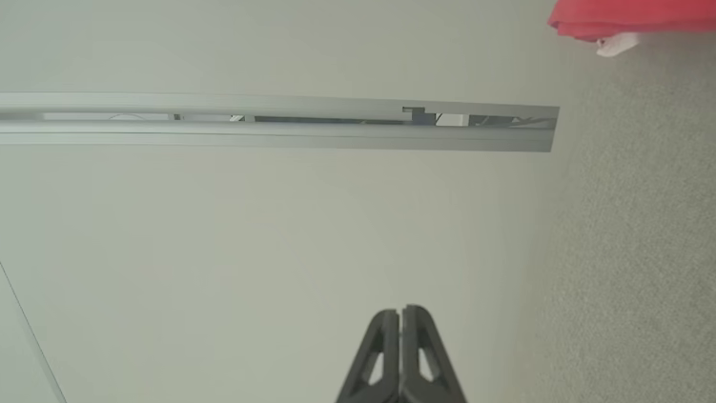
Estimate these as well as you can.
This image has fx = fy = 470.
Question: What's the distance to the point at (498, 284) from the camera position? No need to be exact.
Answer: 33 inches

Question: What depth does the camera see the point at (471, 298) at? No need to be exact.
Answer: 33 inches

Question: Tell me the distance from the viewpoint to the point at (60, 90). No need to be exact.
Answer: 31 inches

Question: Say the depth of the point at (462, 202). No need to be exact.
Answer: 31 inches

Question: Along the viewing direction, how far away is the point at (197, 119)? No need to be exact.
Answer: 31 inches

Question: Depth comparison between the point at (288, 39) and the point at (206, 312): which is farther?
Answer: The point at (206, 312)

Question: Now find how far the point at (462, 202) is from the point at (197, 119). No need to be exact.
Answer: 18 inches

